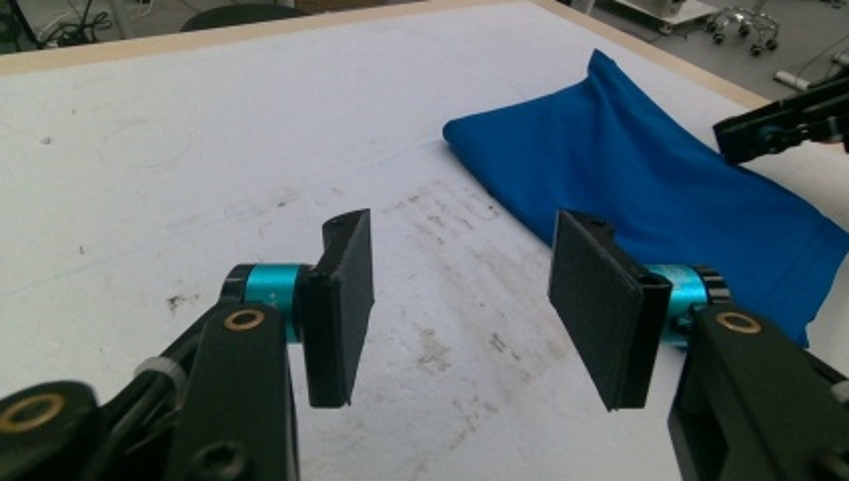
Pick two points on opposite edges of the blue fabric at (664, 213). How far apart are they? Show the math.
True size ≈ 21.4 cm
Edge pixels: (517, 106), (810, 320)
Apparent size = sqrt((810 - 517)^2 + (320 - 106)^2) = 363 px
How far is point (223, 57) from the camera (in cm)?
35.3
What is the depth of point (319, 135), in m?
0.294
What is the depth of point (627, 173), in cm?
29.2
